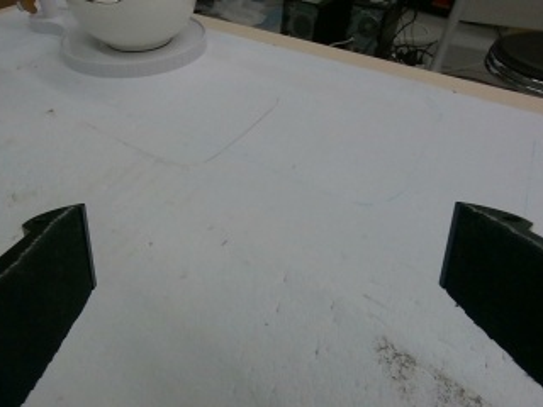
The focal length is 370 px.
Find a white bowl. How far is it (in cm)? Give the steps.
Pixel: (133, 24)
Opposite edges: (80, 25), (185, 25)
Apparent size = 185 - 80 = 105 px
True size ≈ 10.7 cm
Distance = focal length · true size / apparent size = 370 · 10.7 / 105 = 37.7 cm
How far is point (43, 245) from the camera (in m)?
0.07
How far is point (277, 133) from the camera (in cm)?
30.5
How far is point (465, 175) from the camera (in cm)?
26.4
